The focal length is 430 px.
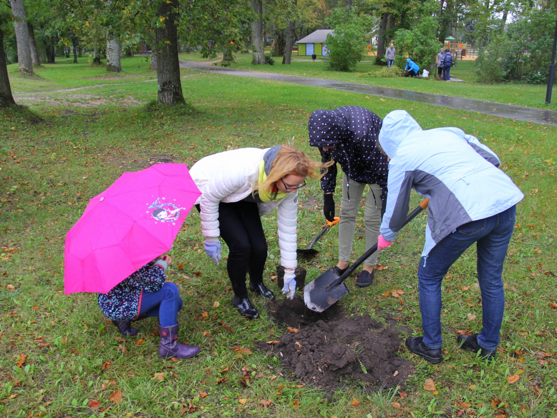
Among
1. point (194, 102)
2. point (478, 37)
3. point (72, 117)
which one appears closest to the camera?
point (72, 117)

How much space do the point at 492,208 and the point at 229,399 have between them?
2.00m

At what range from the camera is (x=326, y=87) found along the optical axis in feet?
57.6

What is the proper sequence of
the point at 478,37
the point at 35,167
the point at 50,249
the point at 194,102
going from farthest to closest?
the point at 478,37
the point at 194,102
the point at 35,167
the point at 50,249

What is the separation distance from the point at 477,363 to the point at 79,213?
4756mm

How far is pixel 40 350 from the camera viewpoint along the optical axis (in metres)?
3.15

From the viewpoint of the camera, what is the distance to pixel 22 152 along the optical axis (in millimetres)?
7557

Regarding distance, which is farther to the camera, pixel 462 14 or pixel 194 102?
pixel 462 14

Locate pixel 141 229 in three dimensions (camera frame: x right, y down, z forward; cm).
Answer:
(-80, 12, 247)

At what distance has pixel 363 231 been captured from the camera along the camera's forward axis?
5.20 m

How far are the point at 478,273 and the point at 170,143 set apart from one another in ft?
22.7

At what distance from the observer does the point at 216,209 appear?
3036 millimetres

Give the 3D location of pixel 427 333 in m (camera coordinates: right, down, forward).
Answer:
(1.05, 0.87, 2.98)

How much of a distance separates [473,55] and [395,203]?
5789 cm

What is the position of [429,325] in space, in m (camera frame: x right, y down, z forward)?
(1.04, 0.80, 2.93)

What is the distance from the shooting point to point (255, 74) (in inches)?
933

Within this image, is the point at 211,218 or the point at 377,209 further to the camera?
the point at 377,209

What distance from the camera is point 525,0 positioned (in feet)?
93.1

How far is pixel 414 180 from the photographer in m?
2.59

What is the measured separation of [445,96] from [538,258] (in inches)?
487

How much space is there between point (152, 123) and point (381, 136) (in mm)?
8056

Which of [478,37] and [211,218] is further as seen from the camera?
[478,37]

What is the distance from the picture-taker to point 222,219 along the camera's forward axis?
3159 millimetres
